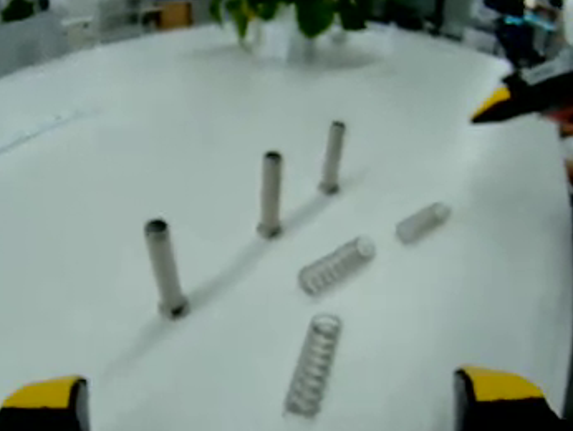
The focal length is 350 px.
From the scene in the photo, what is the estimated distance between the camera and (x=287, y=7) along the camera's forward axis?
23.07 inches

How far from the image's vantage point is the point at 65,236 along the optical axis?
218 millimetres

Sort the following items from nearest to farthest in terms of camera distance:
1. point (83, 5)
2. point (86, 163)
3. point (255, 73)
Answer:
point (86, 163), point (255, 73), point (83, 5)

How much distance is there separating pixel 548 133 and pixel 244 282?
0.62m

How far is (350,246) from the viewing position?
0.22 metres

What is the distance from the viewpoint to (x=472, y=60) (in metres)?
1.05

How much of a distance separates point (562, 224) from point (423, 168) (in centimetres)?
16.1

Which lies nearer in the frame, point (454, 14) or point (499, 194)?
point (499, 194)

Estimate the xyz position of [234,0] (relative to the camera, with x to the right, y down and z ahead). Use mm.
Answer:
(-102, -446, 629)

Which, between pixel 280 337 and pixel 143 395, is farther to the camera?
pixel 280 337

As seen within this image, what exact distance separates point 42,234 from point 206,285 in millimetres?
140

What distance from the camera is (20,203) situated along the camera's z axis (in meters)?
0.24

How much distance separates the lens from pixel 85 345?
154 mm

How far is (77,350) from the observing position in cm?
15.0

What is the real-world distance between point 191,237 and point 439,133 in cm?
34.2

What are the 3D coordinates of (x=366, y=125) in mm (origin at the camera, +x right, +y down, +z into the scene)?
(98, -109, 409)

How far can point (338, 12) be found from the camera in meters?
0.63

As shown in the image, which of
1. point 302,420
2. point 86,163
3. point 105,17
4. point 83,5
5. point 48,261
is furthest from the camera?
point 83,5

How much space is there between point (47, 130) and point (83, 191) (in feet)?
0.63

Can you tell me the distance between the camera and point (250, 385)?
14.9 centimetres

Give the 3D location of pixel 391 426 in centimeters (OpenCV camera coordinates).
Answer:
(4.9, 9.5, 13.4)

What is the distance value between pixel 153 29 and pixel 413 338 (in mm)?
4005

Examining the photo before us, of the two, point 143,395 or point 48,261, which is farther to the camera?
point 48,261
